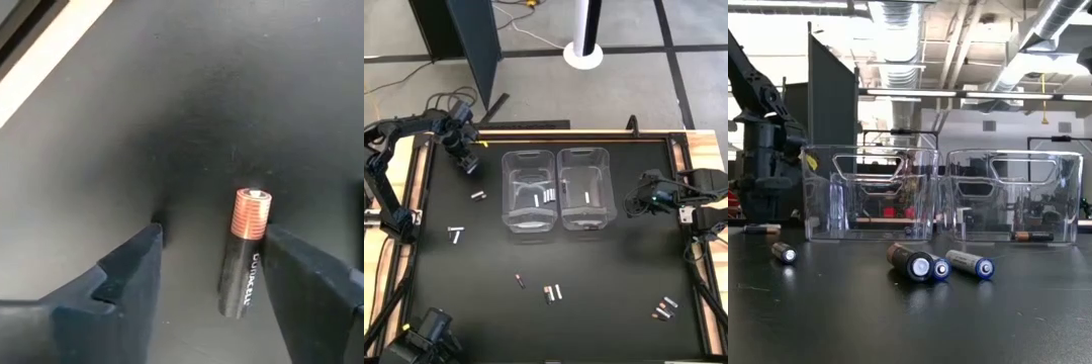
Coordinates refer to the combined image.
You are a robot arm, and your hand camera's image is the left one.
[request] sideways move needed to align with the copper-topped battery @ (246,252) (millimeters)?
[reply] 9 mm right
